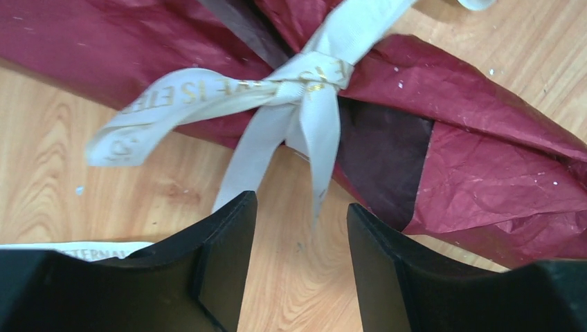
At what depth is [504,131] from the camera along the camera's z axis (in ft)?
0.400

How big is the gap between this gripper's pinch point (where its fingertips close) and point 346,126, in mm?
49

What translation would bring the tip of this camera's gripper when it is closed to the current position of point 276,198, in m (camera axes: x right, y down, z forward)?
(-0.015, 0.002, 0.061)

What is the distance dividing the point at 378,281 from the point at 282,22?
0.113 m

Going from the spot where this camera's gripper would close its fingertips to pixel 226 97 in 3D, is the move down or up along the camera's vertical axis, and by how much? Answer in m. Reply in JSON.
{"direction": "up", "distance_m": 0.050}

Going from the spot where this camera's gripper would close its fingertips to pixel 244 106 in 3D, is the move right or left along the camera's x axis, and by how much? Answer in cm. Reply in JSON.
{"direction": "left", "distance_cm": 2.5}

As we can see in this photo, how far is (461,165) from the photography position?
0.129 meters

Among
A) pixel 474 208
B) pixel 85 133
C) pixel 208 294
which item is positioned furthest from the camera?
pixel 85 133

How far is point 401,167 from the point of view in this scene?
0.463ft

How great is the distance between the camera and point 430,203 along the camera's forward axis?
128 mm

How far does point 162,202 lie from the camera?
0.720 ft

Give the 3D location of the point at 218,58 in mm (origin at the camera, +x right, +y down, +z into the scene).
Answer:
(-44, -61, 164)

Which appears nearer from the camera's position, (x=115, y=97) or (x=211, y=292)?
(x=211, y=292)

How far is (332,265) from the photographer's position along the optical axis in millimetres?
219

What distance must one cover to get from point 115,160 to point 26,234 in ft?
0.574

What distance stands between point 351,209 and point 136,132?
102mm

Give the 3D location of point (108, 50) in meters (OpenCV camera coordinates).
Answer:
(-0.095, -0.059, 0.148)

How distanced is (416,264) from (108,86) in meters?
0.167

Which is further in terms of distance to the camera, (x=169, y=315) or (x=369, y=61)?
(x=369, y=61)

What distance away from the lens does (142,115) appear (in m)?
0.130

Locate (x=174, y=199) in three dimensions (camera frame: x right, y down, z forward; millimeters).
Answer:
(-91, 22, 218)

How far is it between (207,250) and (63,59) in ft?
0.447

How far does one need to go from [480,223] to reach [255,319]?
185mm

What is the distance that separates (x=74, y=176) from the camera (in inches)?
8.70

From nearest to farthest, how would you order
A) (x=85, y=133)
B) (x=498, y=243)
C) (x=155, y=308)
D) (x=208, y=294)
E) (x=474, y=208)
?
1. (x=155, y=308)
2. (x=208, y=294)
3. (x=474, y=208)
4. (x=498, y=243)
5. (x=85, y=133)

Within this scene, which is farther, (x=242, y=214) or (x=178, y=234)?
(x=242, y=214)

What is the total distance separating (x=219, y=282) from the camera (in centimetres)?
10.3
